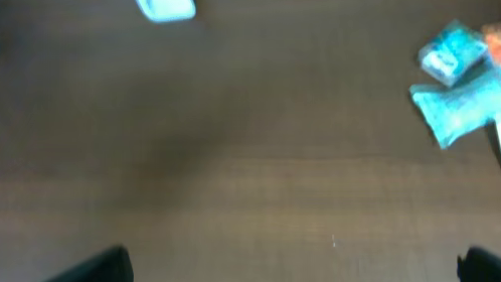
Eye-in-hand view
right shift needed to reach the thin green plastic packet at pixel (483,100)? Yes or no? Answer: Yes
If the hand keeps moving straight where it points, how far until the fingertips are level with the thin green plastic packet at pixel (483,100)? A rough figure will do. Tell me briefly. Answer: 0.32 m more.
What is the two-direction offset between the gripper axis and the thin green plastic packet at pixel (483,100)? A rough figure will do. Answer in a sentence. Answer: You'd move 0.24 m right and 0.05 m down.
